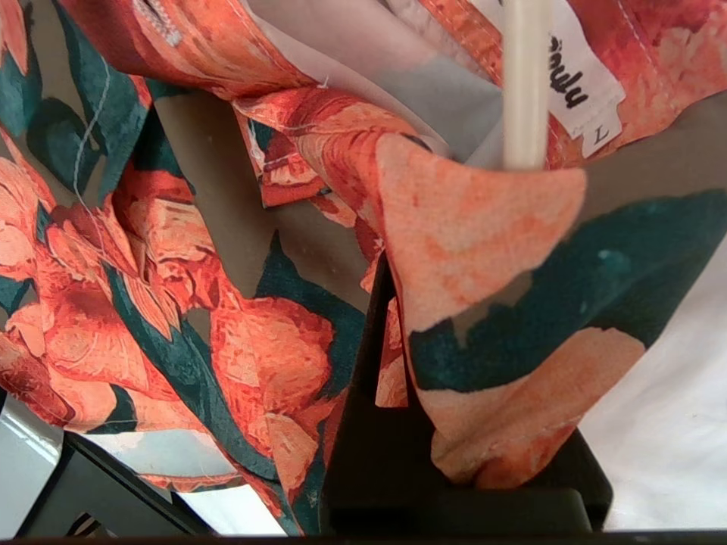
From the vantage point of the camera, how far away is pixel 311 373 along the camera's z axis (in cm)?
14.3

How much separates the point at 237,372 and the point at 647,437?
0.137 meters

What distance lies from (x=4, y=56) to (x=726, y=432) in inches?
9.76

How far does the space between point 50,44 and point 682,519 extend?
253mm

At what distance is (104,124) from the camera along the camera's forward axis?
144 mm

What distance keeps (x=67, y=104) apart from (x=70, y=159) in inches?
0.65

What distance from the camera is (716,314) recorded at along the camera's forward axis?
0.423 ft

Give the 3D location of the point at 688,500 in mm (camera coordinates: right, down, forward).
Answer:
(112, 79, 159)

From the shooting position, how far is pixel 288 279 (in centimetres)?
13.9

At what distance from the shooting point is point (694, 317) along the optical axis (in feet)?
0.432

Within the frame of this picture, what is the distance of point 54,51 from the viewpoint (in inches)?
5.52

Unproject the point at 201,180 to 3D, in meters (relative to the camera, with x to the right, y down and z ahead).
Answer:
(-0.045, -0.026, 0.138)

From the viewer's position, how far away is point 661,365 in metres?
0.142

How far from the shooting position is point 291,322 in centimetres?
14.2

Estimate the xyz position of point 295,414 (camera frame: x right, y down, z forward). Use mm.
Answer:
(-20, 43, 146)

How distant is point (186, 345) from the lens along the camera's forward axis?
0.554 feet

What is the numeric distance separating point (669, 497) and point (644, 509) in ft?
0.037
